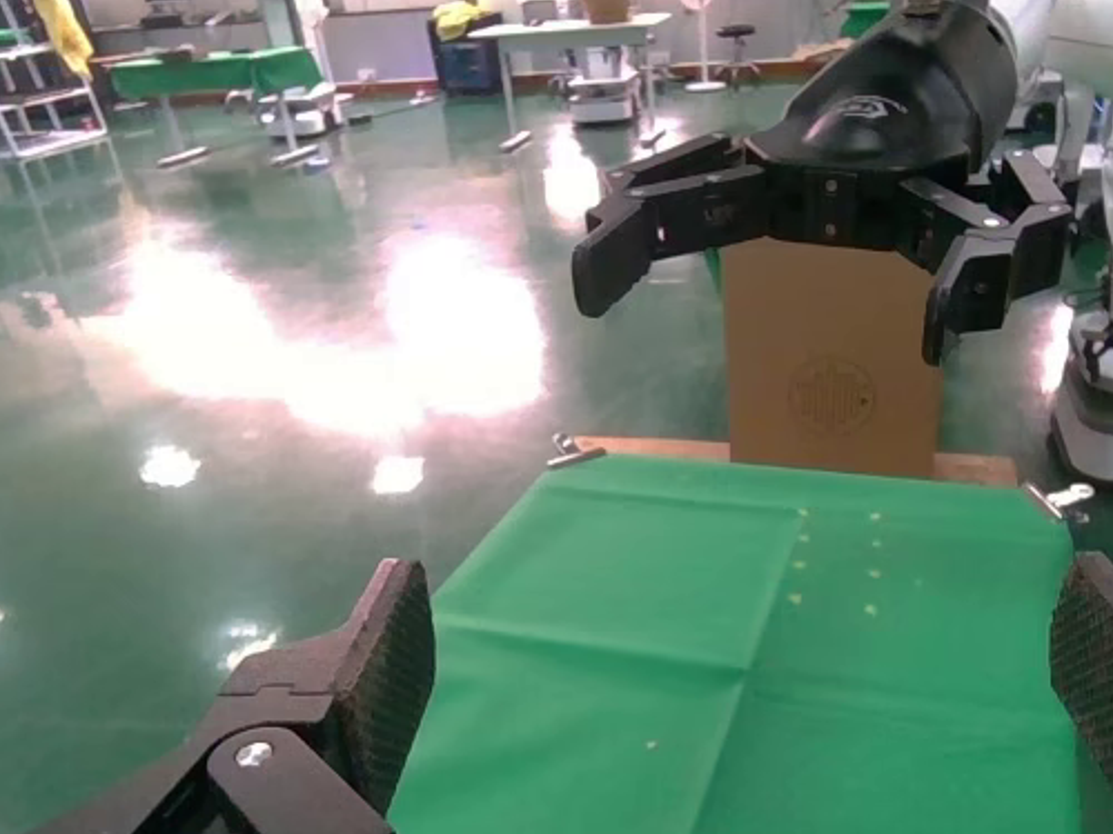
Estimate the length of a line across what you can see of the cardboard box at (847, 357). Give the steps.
Physical size ≈ 36.5 cm
Edges: (727, 351), (925, 362)
Size in the image = √((925 - 727)² + (362 - 351)²) = 198 px
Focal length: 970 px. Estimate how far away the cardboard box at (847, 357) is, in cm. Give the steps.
Depth = focal length · physical size / size in the image = 970 · 36.5 / 198 = 178.8 cm
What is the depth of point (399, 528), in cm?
241.9
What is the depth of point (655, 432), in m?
2.754
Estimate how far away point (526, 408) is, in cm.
292.9
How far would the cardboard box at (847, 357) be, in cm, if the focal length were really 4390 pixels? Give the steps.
Depth = focal length · physical size / size in the image = 4390 · 36.5 / 198 = 809.3 cm
